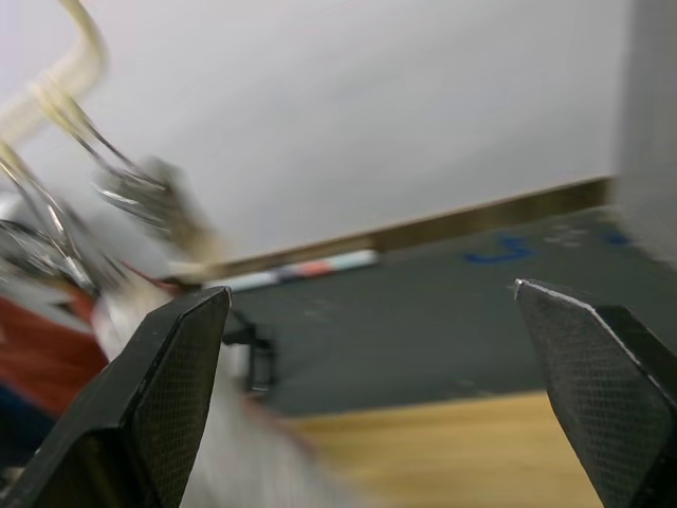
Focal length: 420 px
How far from the camera would you say the spot at pixel x=638, y=377 is?
2.5 in
How much distance lies between the spot at pixel x=590, y=372 and the spot at pixel x=165, y=484, point to point?
3.0 in
Given 1.6 in, is the spot at pixel x=153, y=368 nearer the camera than that?
no
What's the length of the vector from the spot at pixel x=184, y=370 to the spot at pixel x=591, y=332?
2.9 in
At what distance from the camera does the spot at pixel x=77, y=402 appear?
2.5 in
Give me the depth of the spot at pixel x=165, y=484.
2.6 in
